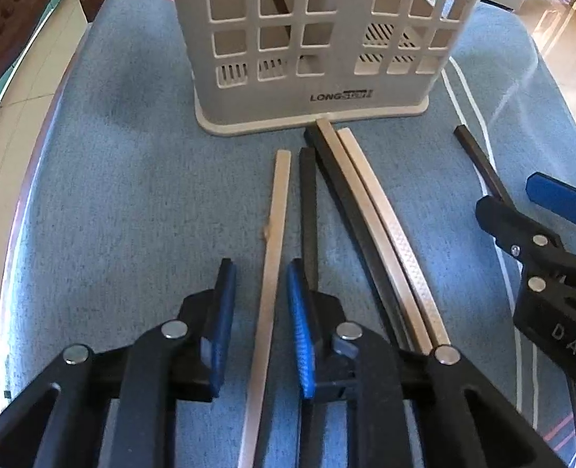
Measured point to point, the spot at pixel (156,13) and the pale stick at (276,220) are 6 inches apart.
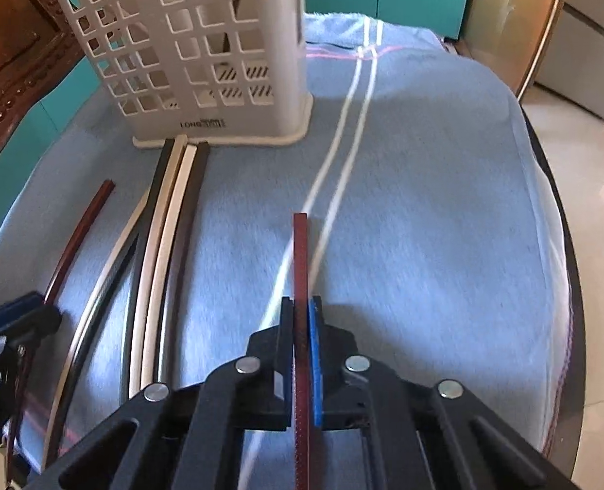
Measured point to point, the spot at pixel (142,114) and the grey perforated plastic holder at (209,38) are 3 inches apart.
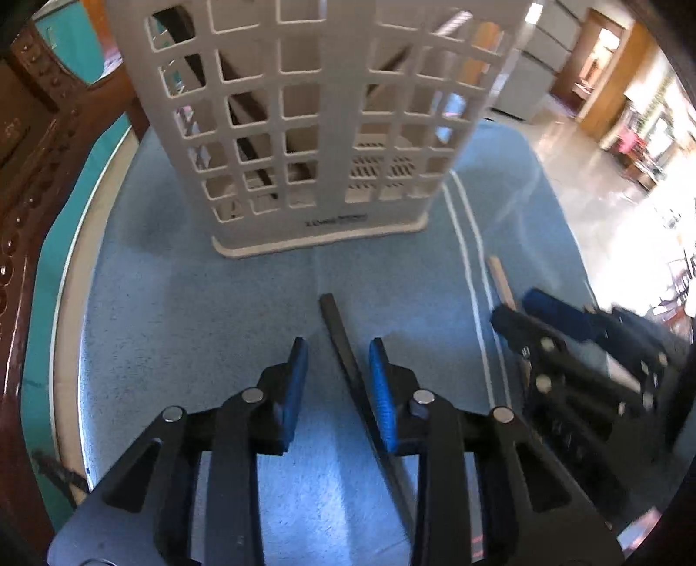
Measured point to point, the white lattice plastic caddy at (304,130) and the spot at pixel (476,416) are 5 inches apart.
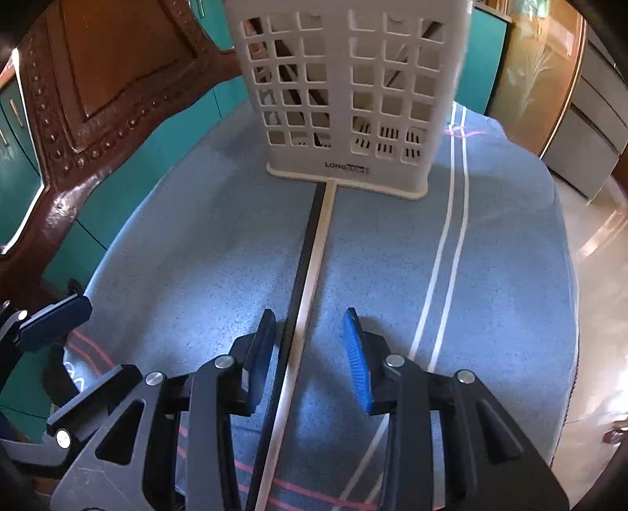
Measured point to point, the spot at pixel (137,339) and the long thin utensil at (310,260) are 5 inches apart.
